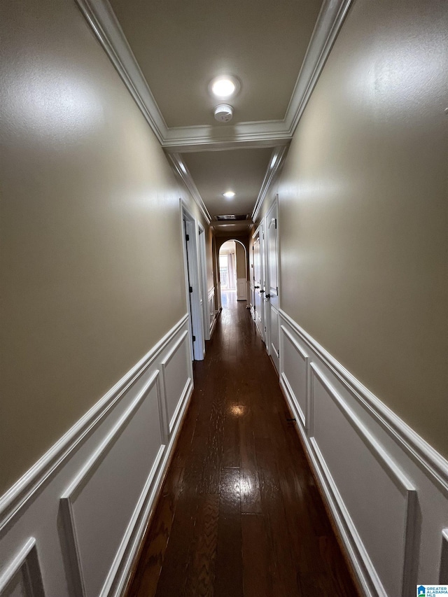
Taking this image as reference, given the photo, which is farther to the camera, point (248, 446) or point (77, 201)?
point (248, 446)

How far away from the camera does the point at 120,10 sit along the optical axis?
0.98m

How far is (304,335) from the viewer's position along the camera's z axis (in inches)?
64.2

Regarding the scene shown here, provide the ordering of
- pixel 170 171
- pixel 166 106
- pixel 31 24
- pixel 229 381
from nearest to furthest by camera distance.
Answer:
pixel 31 24, pixel 166 106, pixel 170 171, pixel 229 381

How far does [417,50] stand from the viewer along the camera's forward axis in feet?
1.94

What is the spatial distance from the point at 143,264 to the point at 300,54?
4.54 ft

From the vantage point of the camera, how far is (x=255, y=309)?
5.73m

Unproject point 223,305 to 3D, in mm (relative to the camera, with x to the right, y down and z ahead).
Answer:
(-12, 246, 8258)

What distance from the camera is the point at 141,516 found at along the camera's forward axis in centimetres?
117

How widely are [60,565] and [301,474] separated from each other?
1.32 metres

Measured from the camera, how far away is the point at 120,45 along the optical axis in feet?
3.60

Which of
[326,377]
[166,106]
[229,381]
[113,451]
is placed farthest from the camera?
[229,381]

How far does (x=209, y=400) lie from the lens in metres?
2.39

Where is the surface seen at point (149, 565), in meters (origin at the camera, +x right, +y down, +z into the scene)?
(-0.34, 1.22, 1.07)

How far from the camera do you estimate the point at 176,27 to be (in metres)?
1.06

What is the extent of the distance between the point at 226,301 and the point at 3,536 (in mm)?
8577

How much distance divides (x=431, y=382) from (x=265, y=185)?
9.59 ft

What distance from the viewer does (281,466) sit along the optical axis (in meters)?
1.57

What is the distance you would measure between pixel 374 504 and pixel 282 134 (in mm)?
2211

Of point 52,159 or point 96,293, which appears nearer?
point 52,159

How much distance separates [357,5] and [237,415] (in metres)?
2.50

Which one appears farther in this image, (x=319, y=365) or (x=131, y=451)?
(x=319, y=365)

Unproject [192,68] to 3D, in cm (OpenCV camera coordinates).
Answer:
(-17, -125, 128)
